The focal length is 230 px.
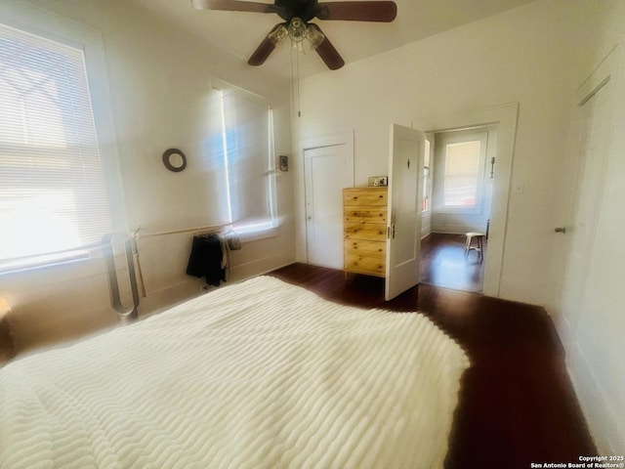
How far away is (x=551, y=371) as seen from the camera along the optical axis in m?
1.51

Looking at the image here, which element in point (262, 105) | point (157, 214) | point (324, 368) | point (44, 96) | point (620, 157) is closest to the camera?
point (324, 368)

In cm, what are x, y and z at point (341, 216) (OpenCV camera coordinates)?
(43, -27, 347)

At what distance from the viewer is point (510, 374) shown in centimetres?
150

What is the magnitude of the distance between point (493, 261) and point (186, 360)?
291 centimetres

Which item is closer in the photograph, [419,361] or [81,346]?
[419,361]

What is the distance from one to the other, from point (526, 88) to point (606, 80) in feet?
2.85

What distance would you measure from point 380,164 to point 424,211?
9.30ft

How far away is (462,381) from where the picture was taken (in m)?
1.50

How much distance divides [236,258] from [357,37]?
2923 millimetres

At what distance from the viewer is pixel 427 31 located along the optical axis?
8.02ft

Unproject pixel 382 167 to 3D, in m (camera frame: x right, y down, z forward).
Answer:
(0.91, -0.88, 3.03)

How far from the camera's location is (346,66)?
3086mm

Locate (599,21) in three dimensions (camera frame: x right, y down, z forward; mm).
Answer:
(2259, -1674, 1824)

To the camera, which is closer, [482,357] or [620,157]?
[620,157]

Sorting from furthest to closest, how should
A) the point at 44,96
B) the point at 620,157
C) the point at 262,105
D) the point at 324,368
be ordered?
1. the point at 262,105
2. the point at 44,96
3. the point at 620,157
4. the point at 324,368

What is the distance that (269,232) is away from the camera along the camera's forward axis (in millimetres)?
3502

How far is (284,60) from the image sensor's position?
117 inches

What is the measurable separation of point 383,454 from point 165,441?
0.51m

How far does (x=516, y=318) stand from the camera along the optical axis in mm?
2115

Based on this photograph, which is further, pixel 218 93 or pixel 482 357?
pixel 218 93

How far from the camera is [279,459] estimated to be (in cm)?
50

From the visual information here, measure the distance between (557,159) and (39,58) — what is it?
423 centimetres
